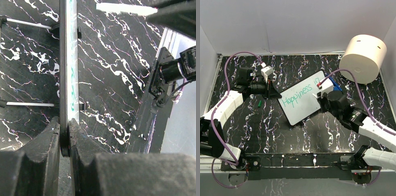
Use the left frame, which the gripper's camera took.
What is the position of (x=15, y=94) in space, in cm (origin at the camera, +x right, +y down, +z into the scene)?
(-13.8, -0.5, 27.7)

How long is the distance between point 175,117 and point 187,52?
20.8 cm

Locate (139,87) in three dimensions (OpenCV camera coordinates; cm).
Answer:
(11.0, -2.8, 51.0)

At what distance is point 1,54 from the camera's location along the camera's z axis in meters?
0.273

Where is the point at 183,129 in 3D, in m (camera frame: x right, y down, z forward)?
(0.272, 0.104, 0.623)

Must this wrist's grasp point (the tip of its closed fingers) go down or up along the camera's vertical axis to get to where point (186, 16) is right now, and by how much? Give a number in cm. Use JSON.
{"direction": "up", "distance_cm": 11.6}

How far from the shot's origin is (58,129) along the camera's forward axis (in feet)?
0.347

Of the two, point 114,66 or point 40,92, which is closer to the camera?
point 40,92

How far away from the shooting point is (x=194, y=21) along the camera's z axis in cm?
23.6

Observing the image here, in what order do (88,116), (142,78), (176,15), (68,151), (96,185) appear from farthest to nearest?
(142,78), (88,116), (176,15), (68,151), (96,185)

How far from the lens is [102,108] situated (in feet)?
1.324

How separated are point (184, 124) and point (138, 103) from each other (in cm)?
23.5

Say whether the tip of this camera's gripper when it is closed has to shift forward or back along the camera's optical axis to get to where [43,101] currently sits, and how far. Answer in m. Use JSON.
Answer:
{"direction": "forward", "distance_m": 0.163}

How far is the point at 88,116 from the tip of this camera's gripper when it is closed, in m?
0.227

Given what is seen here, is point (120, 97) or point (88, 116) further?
point (120, 97)

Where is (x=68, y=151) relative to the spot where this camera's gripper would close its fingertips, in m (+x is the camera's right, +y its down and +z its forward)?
(0.008, 0.018, -0.026)

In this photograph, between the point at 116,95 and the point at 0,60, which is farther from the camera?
the point at 116,95

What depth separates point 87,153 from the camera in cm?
7.4

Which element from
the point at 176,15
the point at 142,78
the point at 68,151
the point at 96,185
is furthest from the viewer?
the point at 142,78

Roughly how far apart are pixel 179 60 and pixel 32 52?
41.7 cm

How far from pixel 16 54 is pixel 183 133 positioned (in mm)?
561

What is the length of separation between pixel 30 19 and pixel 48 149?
322mm

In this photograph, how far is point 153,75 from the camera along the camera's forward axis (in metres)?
0.566

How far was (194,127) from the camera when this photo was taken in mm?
678

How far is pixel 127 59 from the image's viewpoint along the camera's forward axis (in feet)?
1.641

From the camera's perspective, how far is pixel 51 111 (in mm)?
317

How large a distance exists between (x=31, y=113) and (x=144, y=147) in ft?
1.024
